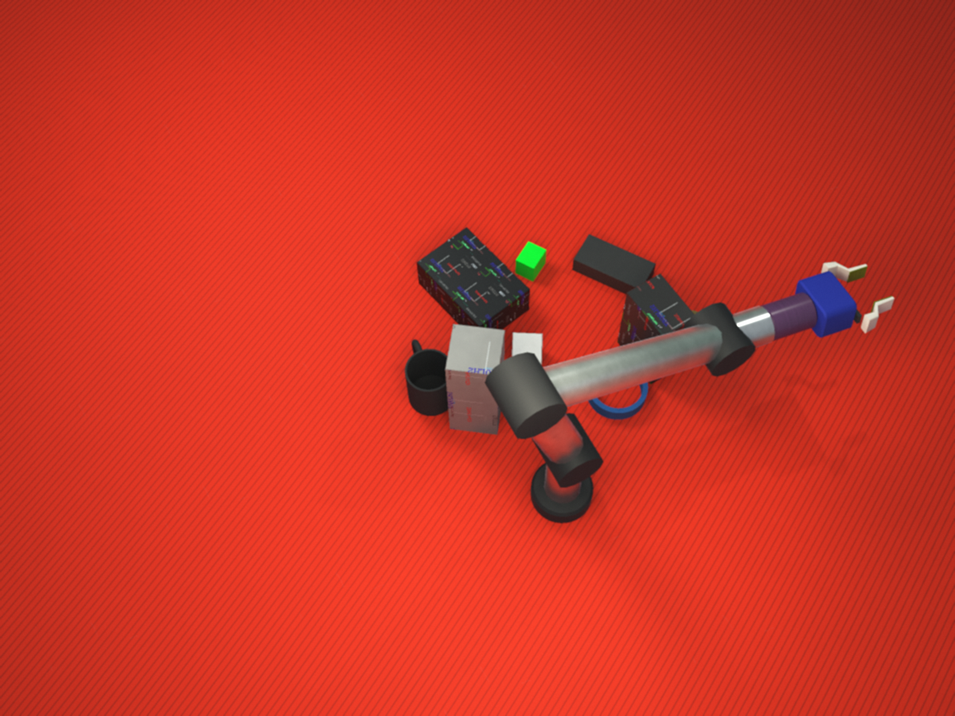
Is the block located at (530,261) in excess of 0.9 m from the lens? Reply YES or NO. YES
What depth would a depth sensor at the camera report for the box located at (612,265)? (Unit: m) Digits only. 1.87
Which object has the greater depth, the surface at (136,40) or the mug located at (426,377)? surface at (136,40)
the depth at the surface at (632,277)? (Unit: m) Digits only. 1.86
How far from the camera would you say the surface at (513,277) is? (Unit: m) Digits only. 1.82
